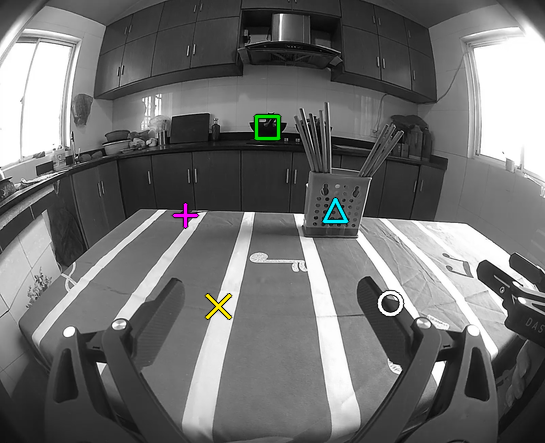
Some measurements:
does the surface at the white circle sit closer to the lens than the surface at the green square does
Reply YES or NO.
YES
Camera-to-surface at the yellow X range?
0.256 m from the camera.
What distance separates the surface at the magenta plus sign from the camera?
About 0.535 m from the camera.
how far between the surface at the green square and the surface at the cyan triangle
Straight line: 1.343 m.
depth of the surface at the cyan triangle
Its depth is about 0.432 m.
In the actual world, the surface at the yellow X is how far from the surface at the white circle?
Looks like 0.229 m.
